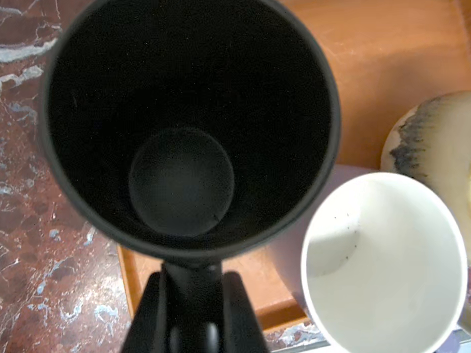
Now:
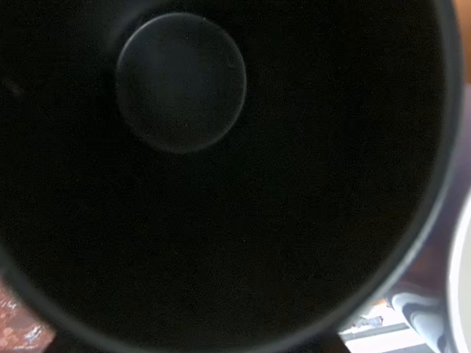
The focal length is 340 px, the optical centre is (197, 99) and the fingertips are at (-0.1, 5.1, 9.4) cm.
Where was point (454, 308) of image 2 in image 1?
[309, 304]
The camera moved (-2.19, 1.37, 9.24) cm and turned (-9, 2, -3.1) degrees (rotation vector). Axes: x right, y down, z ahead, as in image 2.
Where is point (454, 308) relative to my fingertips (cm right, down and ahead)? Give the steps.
In image 1: (309, 304)
Lens distortion: small
Without the rotation = (309, 304) rotated by (9, -2, 3.1) degrees = (279, 240)
Disparity in x = 279 − 454 = -175 px
Pixels from centre = 279 − 197 = 82 px
Depth = (focal length × move right − pixels from centre × move ahead) / disparity = (340 × (-2.19) − 82 × 9.24) / (-175) = (-744.6 − 757.68) / (-175) = -1502.28 / (-175) = 8.6 cm
Right of the camera ≈ 6.5 cm
Down from the camera ≈ 5.0 cm
Offset = (right, down, depth) − fingertips = (6.5, 5.0, 8.6) − (-0.1, 5.1, 9.4) = (6.6, -0.1, -0.8) cm
If I closed now, would that point be between the fingertips? no
